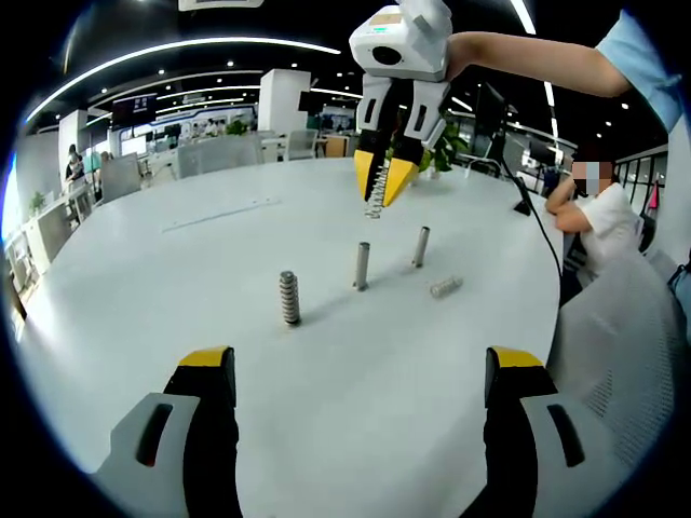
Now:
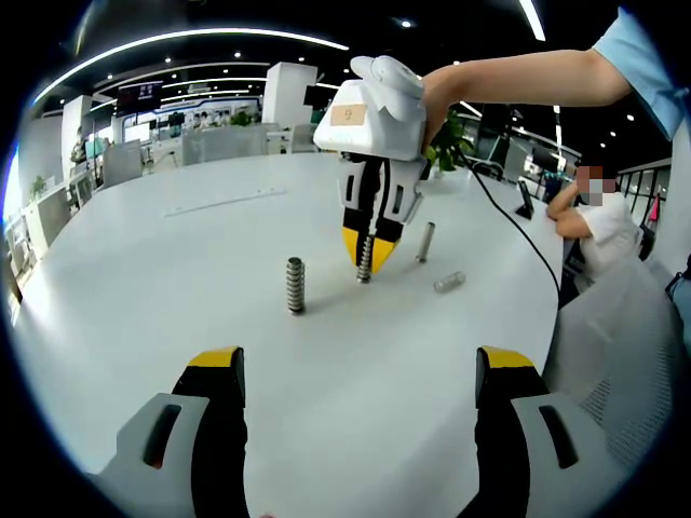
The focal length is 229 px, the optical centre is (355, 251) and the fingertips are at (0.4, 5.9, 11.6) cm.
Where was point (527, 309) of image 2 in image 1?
[528, 308]
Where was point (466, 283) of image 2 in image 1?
[464, 286]
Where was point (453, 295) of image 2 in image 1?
[451, 299]
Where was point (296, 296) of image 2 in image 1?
[291, 308]
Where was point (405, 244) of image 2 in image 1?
[400, 250]
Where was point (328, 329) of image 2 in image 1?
[324, 339]
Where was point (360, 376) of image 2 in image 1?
[355, 384]
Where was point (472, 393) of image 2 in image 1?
[480, 393]
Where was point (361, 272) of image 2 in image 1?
[356, 281]
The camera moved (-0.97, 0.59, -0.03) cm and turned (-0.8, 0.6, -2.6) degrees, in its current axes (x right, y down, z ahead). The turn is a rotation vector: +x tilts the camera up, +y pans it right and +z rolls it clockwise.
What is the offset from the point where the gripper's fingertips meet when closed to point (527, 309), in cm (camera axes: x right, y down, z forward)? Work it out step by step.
Match in image 1: (528, 308)
Lens distortion: too large to triangulate
Depth by eye ≈ 24.4 cm
Right of the camera ≈ 23.8 cm
Down from the camera ≈ 8.0 cm
Offset = (right, down, depth) - fingertips = (23.8, 8.0, 24.4) - (0.4, 5.9, 11.6) = (23.4, 2.1, 12.8) cm
Between the fingers? no
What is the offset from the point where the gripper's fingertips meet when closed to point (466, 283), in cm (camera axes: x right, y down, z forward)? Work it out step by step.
Match in image 1: (464, 286)
Lens distortion: small
With the camera's turn undone = (464, 286) rotated by (0.8, -0.6, 2.6) degrees = (459, 287)
Disparity in x = 459 - 466 = -7 px, too small to triangulate
Depth by eye ≈ 28.4 cm
Right of the camera ≈ 15.2 cm
Down from the camera ≈ 4.3 cm
Offset = (right, down, depth) - fingertips = (15.2, 4.3, 28.4) - (0.4, 5.9, 11.6) = (14.8, -1.6, 16.8) cm
Between the fingers? no
